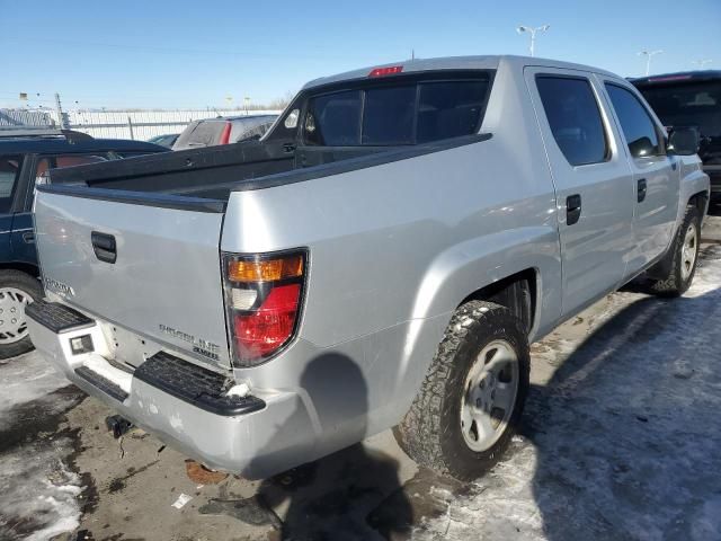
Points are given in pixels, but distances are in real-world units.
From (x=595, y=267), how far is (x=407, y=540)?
75.4 inches

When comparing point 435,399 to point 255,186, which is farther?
point 435,399

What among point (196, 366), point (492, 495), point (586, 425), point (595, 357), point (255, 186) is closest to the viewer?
point (255, 186)

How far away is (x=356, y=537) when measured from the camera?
2.35m

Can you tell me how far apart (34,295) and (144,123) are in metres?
28.2

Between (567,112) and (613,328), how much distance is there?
6.88 feet

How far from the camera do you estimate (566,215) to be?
2861 millimetres

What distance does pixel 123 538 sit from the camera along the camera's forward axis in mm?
2414

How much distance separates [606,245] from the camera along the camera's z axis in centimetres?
333

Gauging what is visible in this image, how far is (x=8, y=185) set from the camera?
14.0 feet

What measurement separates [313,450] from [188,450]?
448 mm

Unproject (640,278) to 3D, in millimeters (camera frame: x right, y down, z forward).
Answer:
(2650, 80, 5277)

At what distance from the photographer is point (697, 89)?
724 centimetres

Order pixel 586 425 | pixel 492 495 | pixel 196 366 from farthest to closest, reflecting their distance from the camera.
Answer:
pixel 586 425 → pixel 492 495 → pixel 196 366

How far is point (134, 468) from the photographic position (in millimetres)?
2920

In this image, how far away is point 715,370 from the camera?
3711 millimetres

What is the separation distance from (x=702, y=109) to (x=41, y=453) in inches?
326

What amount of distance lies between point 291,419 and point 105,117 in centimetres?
3428

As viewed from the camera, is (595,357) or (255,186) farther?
(595,357)

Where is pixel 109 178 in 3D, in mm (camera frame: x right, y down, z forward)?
(-1380, -506, 3070)

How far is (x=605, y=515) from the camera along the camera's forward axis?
2.40 metres

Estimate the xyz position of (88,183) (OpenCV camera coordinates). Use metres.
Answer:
(-1.46, -0.47, 2.99)

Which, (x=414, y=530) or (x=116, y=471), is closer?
(x=414, y=530)
